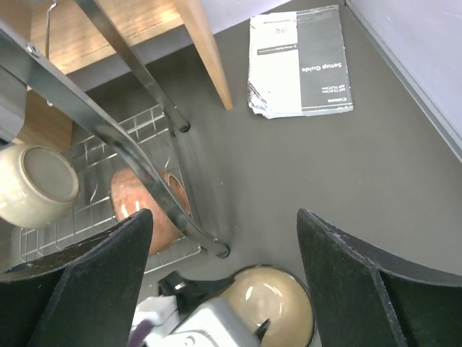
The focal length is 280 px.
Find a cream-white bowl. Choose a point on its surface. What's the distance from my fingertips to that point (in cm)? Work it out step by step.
Where the fingertips would meet: at (223, 214), depth: about 14.9 cm
Cream-white bowl: at (39, 182), depth: about 42.8 cm
Forward = object depth - fingertip depth = 42.8 - 14.9 = 27.9 cm
Right of the fingertips: about -28.9 cm
Down from the fingertips: about -1.0 cm
Distance = sqrt(forward^2 + right^2 + down^2) = sqrt(27.9^2 + (-28.9)^2 + (-1.0)^2) = 40.2 cm
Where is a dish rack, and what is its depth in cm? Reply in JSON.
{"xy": [95, 162], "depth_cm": 59.6}
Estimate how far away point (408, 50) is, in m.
0.483
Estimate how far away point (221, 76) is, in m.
0.506
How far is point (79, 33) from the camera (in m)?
0.419
